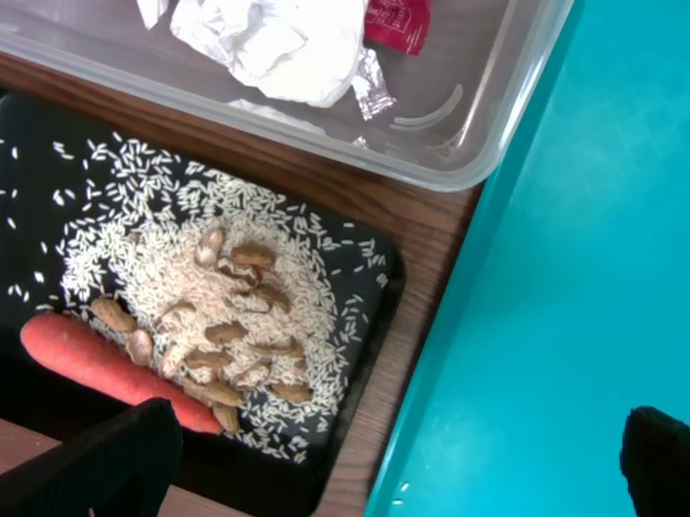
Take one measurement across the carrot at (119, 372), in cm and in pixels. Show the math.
True span ≈ 12.9 cm
Edge pixels: (25, 326), (218, 422)
Span in pixels = √((218 - 25)² + (422 - 326)²) = 216 px
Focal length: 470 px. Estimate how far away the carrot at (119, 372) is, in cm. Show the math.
Distance from the camera = focal length · true span / span in pixels = 470 · 12.9 / 216 = 28.1 cm
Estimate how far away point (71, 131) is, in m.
0.269
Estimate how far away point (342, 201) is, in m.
0.266
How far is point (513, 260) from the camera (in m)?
0.264
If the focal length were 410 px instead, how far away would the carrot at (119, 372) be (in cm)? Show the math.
Distance from the camera = focal length · true span / span in pixels = 410 · 12.9 / 216 = 24.5 cm
